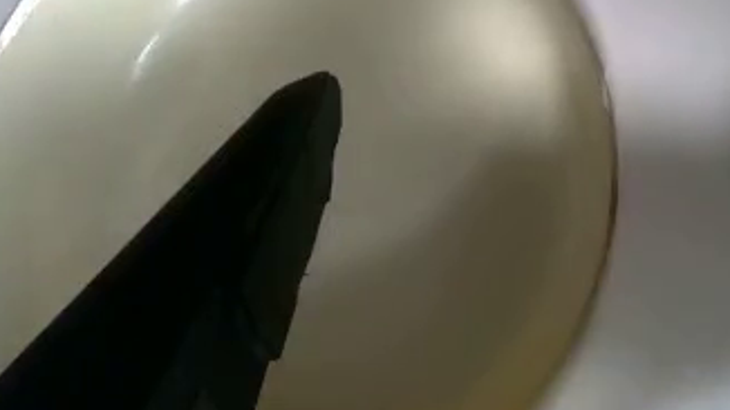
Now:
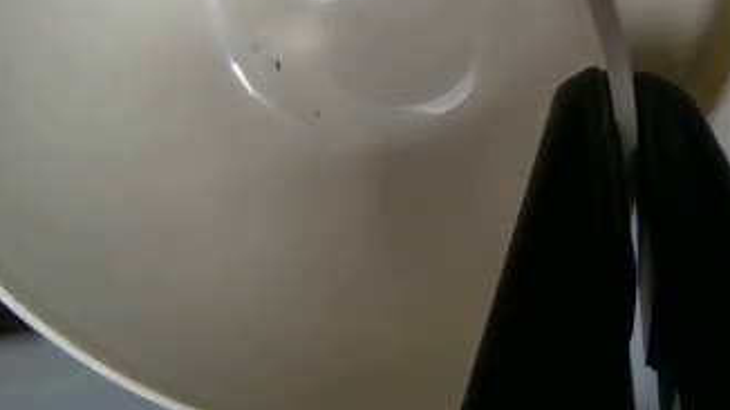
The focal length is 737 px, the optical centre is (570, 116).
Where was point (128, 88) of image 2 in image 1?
out of view
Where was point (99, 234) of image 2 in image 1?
out of view
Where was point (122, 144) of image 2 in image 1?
out of view
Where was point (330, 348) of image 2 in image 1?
out of view
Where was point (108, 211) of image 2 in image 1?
out of view
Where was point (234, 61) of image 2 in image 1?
out of view
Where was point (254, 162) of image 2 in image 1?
out of view
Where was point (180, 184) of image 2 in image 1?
out of view
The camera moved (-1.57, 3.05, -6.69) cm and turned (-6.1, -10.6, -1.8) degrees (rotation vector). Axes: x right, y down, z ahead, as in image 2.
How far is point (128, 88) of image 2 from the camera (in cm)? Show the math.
Match in image 1: out of view, so can't triangulate
Estimated depth ≈ 19.1 cm
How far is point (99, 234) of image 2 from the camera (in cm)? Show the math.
Match in image 1: out of view, so can't triangulate
Estimated depth ≈ 18.0 cm
